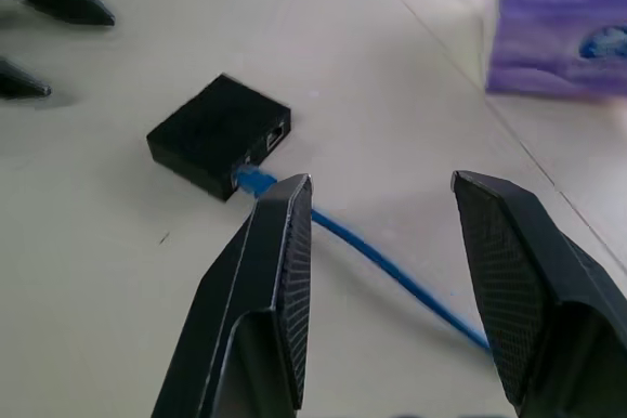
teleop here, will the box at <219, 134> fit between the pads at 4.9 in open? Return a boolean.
True
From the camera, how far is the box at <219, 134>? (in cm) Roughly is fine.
~20 cm
